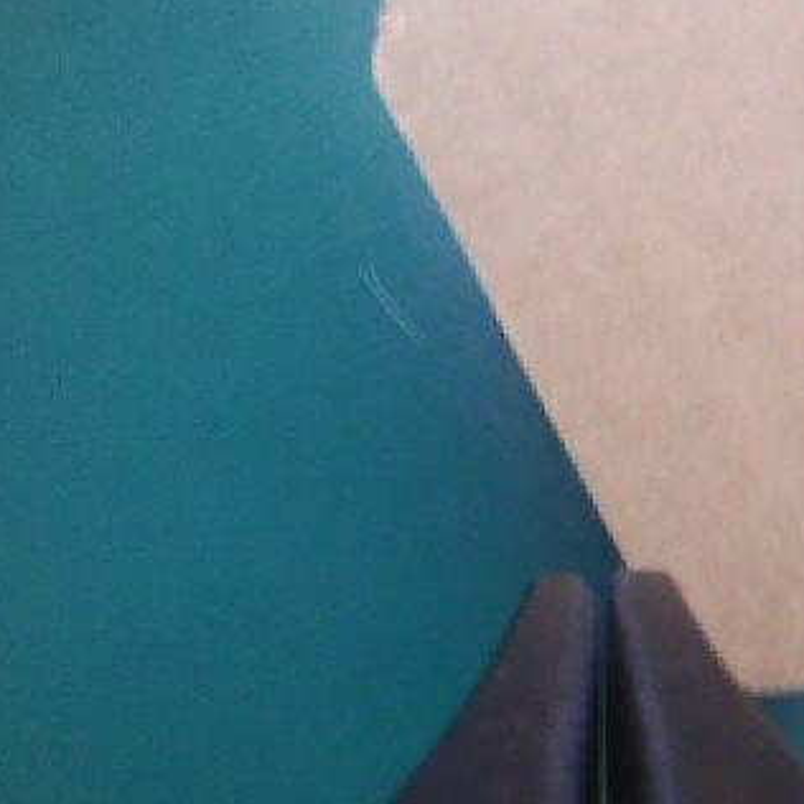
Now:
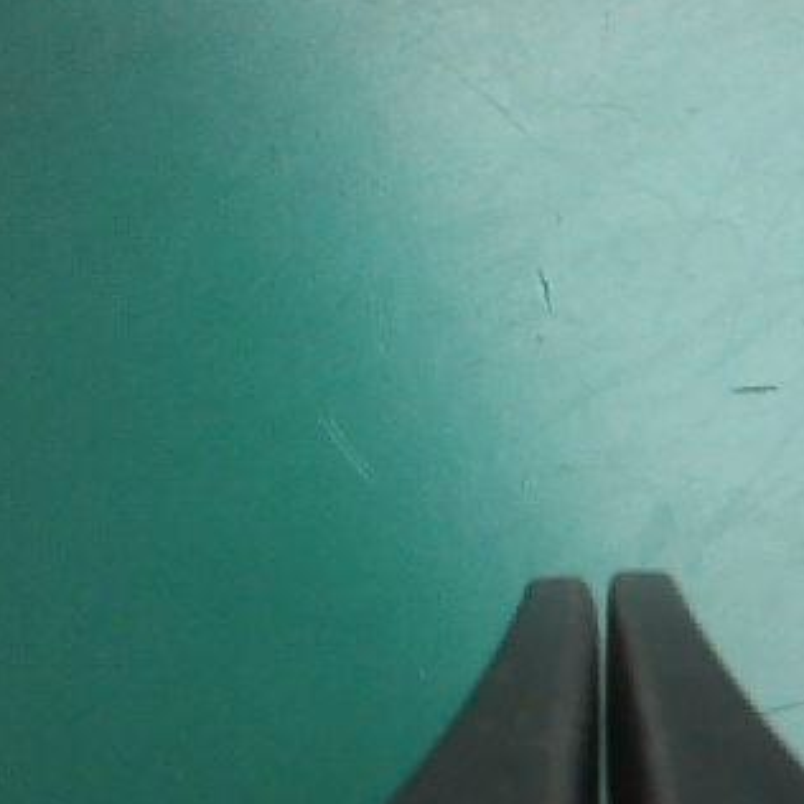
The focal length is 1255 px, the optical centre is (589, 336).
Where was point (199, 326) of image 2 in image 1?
[229, 169]
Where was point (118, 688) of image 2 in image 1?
[167, 542]
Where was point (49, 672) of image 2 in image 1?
[97, 525]
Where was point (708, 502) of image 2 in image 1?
[763, 367]
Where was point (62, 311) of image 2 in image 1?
[84, 149]
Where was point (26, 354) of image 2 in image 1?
[50, 196]
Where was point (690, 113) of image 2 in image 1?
out of view
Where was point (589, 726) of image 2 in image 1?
on the gripper
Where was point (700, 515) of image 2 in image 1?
[754, 380]
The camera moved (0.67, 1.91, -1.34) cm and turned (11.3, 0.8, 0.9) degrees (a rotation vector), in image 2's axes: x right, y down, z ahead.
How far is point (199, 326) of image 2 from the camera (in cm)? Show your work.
In image 1: (229, 169)
Lens distortion: small
Corrected for the turn = (229, 169) rotated by (-11.3, -0.8, -0.9) degrees = (212, 423)
Parallax in y = 423 - 326 = 97 px
Pixels from centre = 423 - 336 = 87 px
Depth = (focal length * move down - pixels from centre * move ahead) / parallax = (1255 * 1.91 - 87 * (-1.34)) / 97 = (2397.05 - (-116.58)) / 97 = 2513.63 / 97 = 25.9 cm
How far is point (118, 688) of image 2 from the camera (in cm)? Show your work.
In image 1: (167, 542)
Lens distortion: small
Corrected for the turn = (167, 542) rotated by (-11.3, -0.8, -0.9) degrees = (129, 817)
Parallax in y = 817 - 688 = 129 px
Pixels from centre = 817 - 336 = 481 px
Depth = (focal length * move down - pixels from centre * move ahead) / parallax = (1255 * 1.91 - 481 * (-1.34)) / 129 = (2397.05 - (-644.54)) / 129 = 3041.59 / 129 = 23.6 cm
